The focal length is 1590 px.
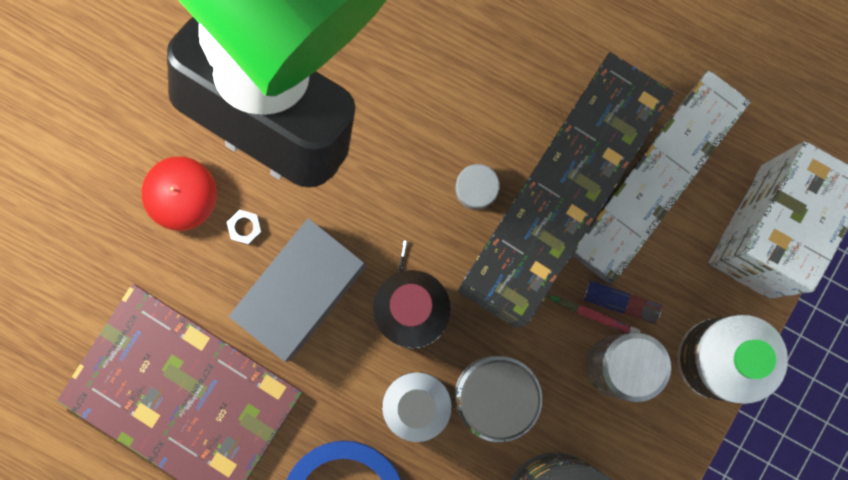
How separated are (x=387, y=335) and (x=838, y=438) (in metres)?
1.23

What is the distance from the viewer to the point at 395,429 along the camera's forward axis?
1.26 m

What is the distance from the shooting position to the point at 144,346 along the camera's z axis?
4.408 feet

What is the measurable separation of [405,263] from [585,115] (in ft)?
0.79

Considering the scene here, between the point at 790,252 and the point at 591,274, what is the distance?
0.21m

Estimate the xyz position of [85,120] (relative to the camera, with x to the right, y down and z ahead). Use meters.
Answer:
(-0.293, -0.103, 1.377)

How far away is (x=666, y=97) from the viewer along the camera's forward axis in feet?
3.96

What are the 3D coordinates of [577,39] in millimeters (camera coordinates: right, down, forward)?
(133, -174, 1382)

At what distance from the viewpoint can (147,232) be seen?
137.0 cm

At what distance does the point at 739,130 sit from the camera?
1376mm

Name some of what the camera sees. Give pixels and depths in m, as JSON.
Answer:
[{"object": "box", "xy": [660, 176], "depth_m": 1.335}, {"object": "pen", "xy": [594, 315], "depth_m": 1.357}]

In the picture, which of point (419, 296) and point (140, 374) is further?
point (140, 374)

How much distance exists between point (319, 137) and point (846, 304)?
143.6 centimetres

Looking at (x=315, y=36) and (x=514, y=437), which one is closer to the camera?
(x=315, y=36)

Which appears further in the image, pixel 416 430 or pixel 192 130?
pixel 192 130

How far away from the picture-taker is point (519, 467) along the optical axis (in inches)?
53.34

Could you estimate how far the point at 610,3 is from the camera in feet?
4.54

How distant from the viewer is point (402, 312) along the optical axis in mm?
1134
